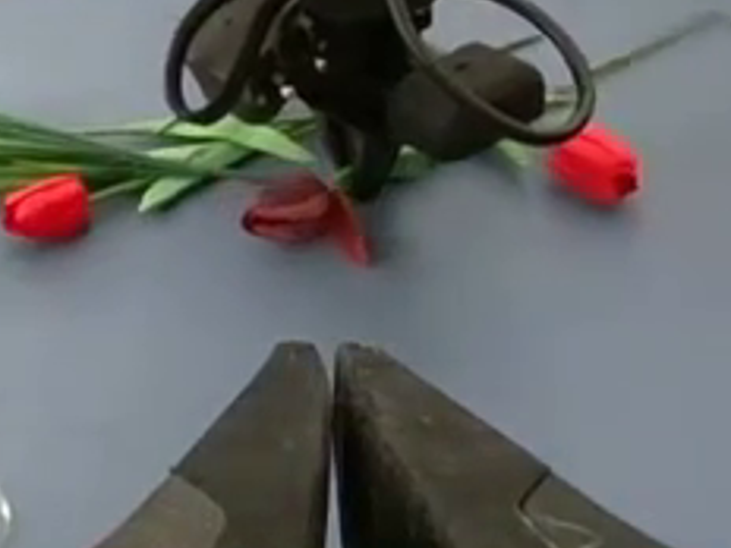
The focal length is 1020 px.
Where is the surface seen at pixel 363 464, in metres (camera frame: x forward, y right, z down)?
(0.088, 0.000, 0.016)

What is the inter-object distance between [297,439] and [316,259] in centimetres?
42.8

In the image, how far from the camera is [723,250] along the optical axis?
497 mm

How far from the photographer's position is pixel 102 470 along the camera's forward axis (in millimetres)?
427

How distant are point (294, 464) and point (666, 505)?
354 millimetres

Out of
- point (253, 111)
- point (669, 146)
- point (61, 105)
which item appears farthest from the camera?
point (61, 105)

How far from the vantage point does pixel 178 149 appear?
1.853 feet

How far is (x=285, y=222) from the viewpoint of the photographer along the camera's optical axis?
0.52 metres

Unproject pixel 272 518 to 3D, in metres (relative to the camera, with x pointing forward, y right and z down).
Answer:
(0.069, -0.006, 0.016)

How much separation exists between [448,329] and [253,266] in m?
0.10

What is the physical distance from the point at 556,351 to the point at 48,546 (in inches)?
8.99

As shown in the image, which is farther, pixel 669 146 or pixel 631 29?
pixel 631 29

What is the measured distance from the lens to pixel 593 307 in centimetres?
47.7

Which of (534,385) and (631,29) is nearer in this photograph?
(534,385)

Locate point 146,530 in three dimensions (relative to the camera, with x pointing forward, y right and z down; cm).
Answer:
(6.6, -1.4, 1.7)

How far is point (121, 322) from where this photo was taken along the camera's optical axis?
0.48m

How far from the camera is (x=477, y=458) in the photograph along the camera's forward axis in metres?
0.08

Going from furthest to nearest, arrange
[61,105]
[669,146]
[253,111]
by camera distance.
[61,105], [669,146], [253,111]

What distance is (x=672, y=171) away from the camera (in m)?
0.54

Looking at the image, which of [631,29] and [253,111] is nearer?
[253,111]

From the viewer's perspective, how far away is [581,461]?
42.0 centimetres

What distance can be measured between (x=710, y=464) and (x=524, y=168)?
7.44 inches

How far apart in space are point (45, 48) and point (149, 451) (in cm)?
34.8
